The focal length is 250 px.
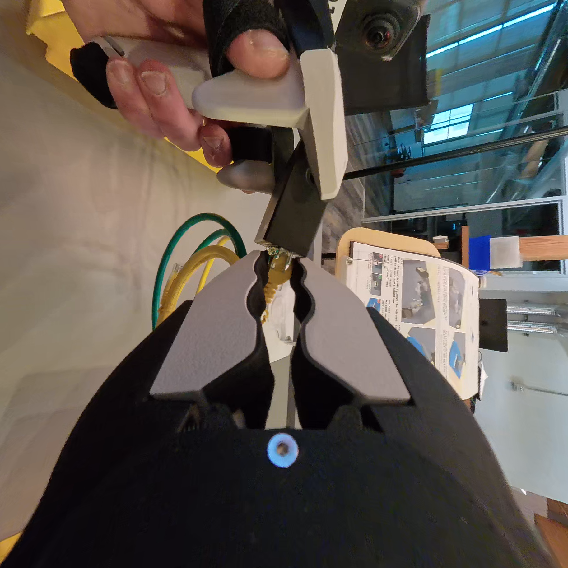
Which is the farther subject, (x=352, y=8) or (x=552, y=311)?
(x=552, y=311)

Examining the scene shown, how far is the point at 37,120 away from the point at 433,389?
344 millimetres

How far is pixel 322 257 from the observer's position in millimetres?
2278

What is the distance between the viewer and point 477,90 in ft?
15.968

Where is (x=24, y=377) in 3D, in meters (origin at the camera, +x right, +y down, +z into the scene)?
(-0.222, 0.080, 0.215)

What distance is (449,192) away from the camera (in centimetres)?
477.1

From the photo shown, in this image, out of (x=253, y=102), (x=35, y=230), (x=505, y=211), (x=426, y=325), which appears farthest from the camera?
(x=505, y=211)

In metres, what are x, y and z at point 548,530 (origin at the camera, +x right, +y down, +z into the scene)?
(4.971, 4.627, 4.832)

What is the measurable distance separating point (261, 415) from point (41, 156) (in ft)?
0.969

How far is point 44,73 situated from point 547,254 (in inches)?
121.31

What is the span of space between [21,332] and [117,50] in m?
0.229

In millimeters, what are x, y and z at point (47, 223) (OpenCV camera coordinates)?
(-214, -54, 225)

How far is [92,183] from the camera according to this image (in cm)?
25.6

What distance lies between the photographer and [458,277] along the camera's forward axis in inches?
21.75

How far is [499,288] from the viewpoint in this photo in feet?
10.996

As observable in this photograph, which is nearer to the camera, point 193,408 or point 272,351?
point 193,408

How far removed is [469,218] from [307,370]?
521.3 centimetres

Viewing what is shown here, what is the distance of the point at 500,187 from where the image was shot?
14.200 ft

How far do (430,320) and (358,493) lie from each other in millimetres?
536

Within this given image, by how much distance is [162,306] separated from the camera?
0.602 feet

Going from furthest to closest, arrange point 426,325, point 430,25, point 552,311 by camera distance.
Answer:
point 430,25 → point 552,311 → point 426,325

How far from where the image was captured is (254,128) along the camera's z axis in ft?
0.557
